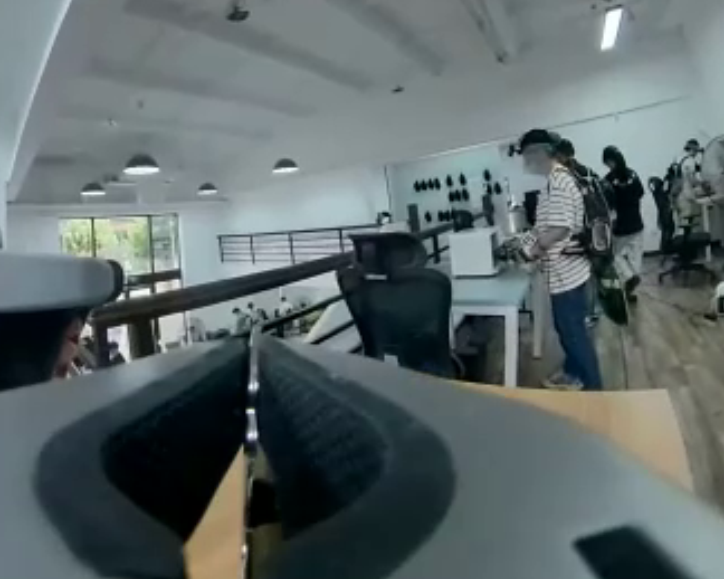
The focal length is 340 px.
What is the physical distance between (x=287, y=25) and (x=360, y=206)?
385.9 cm

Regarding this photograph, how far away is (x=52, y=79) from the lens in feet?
3.41

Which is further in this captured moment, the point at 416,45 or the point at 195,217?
the point at 195,217

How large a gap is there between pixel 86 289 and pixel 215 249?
6881 millimetres

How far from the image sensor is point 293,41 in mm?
3479

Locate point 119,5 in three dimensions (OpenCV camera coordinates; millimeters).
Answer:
(-855, -1023, 723)

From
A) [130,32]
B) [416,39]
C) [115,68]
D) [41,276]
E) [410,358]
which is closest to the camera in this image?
[41,276]

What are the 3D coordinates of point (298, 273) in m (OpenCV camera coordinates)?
(-0.296, -0.068, 1.611)

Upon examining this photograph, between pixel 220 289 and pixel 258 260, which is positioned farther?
pixel 258 260

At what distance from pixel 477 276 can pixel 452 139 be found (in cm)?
453.2

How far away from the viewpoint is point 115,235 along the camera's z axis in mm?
5477

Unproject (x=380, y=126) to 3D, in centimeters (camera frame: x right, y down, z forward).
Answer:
(50.0, -308.5, 617.1)

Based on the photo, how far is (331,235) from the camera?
6.64 meters

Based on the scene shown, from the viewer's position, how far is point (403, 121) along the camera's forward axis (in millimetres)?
6063

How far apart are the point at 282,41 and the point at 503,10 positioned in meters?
2.89

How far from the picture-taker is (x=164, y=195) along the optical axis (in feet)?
19.01

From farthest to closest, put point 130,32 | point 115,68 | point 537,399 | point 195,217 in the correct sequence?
point 195,217 > point 115,68 > point 130,32 > point 537,399

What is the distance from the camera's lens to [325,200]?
21.369 feet

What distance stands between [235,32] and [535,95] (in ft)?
15.36

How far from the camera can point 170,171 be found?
5746 mm

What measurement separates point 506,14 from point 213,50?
152.42 inches

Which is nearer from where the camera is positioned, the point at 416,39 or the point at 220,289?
the point at 220,289

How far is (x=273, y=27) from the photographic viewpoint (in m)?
3.07
